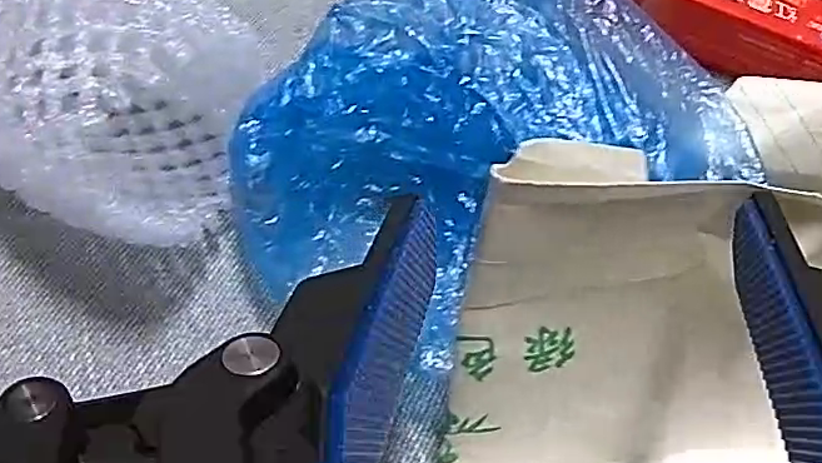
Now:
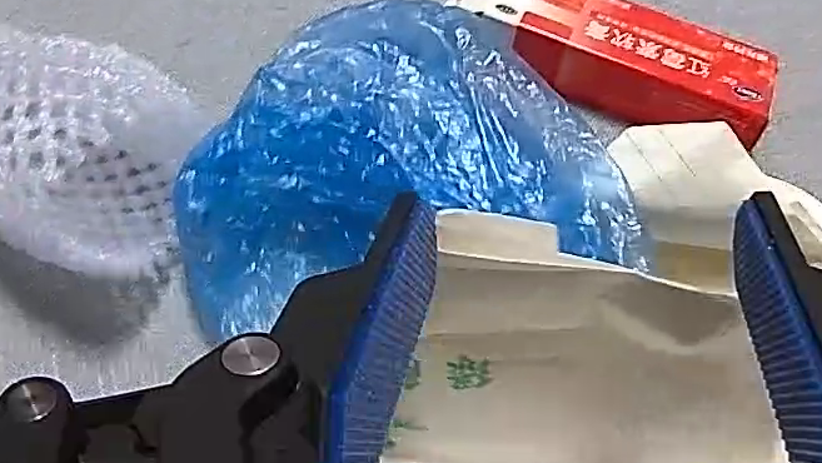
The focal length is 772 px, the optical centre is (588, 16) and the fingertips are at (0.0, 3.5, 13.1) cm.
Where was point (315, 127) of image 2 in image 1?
[399, 71]
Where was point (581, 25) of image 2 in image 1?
out of view
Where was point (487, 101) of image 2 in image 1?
[599, 45]
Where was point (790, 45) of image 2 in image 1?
out of view
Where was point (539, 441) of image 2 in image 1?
[632, 421]
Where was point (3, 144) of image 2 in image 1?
[29, 85]
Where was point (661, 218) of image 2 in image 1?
[785, 179]
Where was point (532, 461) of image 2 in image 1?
[624, 443]
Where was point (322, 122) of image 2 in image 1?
[407, 66]
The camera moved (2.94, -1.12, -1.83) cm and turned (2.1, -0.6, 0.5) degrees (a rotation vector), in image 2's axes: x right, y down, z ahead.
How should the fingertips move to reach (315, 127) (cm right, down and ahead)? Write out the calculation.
In image 1: (399, 71)
Lens distortion: too large to triangulate
Depth by eye ≈ 18.4 cm
Right of the camera ≈ -6.8 cm
Down from the camera ≈ 2.8 cm
From the fingertips = (right, down, depth) - fingertips = (-6.8, 2.8, 18.4) - (0.0, 3.5, 13.1) = (-6.8, -0.7, 5.3) cm
Would the fingertips close on that exact spot? no
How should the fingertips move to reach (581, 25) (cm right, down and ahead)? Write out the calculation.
In image 1: out of view, so can't triangulate
Depth by eye ≈ 26.9 cm
Right of the camera = (x - centre x) × depth / focal length = (581 - 588) × 26.9 / 772 = -0.2 cm
Down from the camera = (y - centre y) × depth / focal length = (25 - 16) × 26.9 / 772 = 0.3 cm
From the fingertips = (right, down, depth) - fingertips = (-0.2, 0.3, 26.9) - (0.0, 3.5, 13.1) = (-0.2, -3.2, 13.8) cm
Would the fingertips close on that exact spot? no
